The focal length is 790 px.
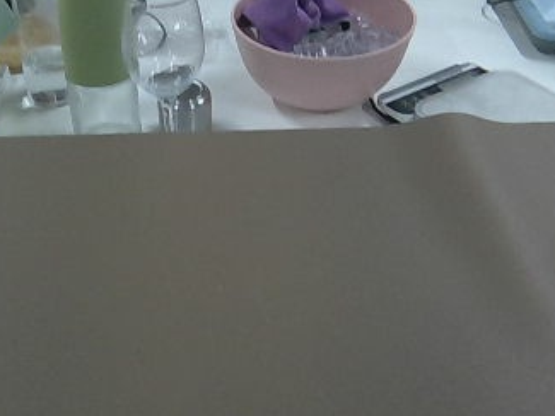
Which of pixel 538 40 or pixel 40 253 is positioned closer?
pixel 40 253

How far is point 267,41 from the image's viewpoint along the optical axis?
32.80 inches

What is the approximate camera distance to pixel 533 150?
2.164 feet

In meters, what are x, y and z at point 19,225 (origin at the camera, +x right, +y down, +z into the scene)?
(-0.190, 0.014, 0.573)

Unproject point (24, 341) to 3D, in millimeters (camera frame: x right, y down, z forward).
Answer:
(-159, 85, 491)

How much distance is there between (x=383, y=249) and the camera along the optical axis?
1.855ft

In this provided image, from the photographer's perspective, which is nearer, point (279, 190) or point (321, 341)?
point (321, 341)

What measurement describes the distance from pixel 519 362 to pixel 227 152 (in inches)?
10.86

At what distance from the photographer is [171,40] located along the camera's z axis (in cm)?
68.2

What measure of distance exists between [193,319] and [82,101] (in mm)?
338

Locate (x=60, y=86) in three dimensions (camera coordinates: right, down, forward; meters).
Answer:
(-0.237, -0.134, 0.847)

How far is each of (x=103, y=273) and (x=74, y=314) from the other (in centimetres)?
4.0

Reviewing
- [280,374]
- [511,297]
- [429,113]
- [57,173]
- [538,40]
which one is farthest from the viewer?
[538,40]

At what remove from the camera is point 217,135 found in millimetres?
664

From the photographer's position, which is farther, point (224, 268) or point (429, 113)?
point (429, 113)

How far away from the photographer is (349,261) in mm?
556

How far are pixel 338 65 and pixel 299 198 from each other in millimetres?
225

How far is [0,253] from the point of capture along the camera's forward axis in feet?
1.80

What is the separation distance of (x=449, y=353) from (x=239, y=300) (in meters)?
0.13

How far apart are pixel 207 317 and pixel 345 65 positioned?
361 mm

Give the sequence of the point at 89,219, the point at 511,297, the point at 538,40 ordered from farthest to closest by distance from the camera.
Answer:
the point at 538,40, the point at 89,219, the point at 511,297

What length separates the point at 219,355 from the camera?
19.26 inches

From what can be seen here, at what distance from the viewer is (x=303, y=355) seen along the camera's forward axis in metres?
0.49
